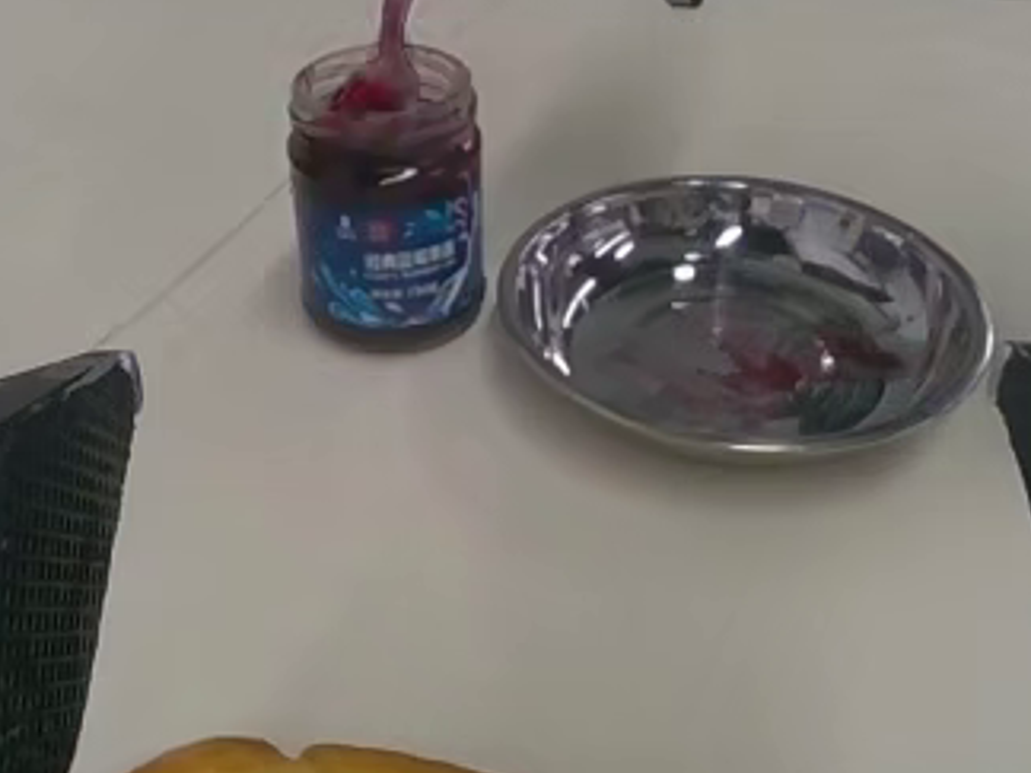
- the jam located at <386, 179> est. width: 5.2 cm
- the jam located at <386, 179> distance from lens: 34.3 cm
